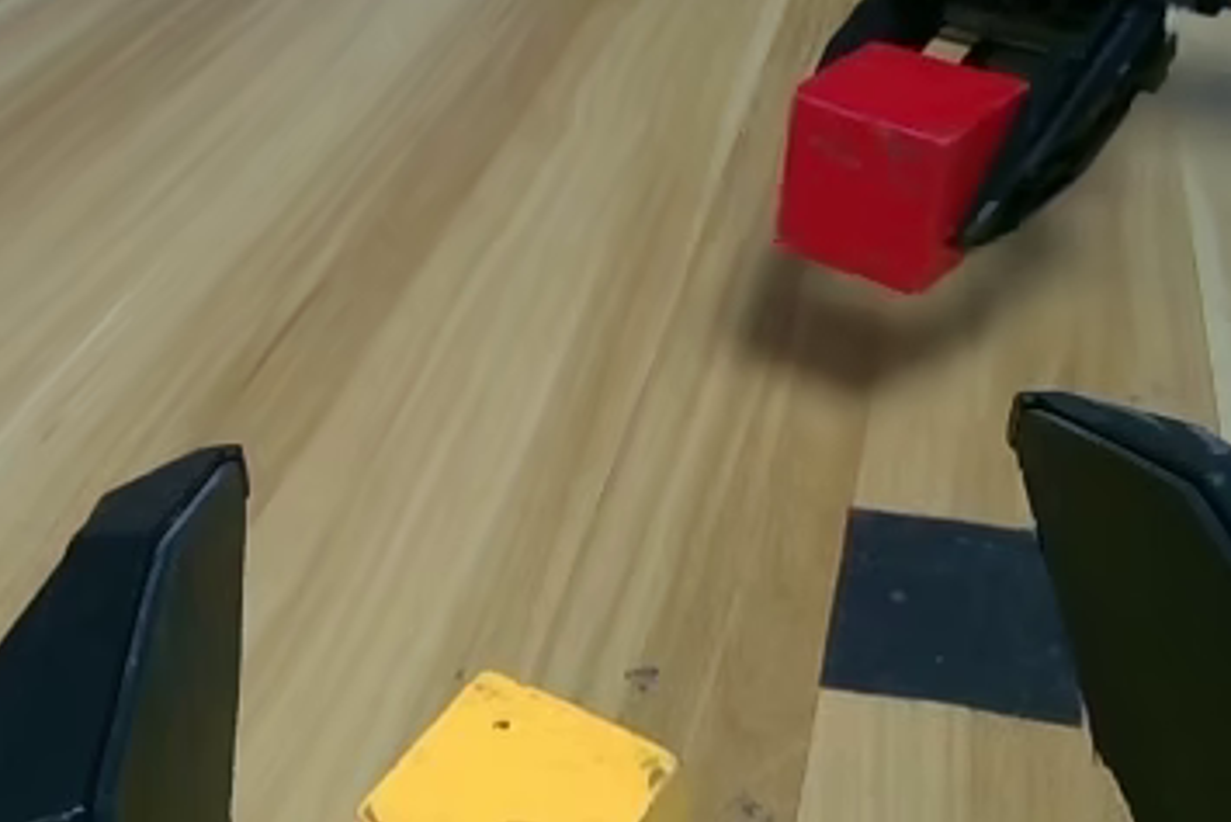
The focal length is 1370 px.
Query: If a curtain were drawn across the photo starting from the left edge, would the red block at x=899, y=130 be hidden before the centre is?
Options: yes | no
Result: no
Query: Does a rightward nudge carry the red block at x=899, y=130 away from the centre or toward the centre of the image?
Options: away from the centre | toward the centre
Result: away from the centre
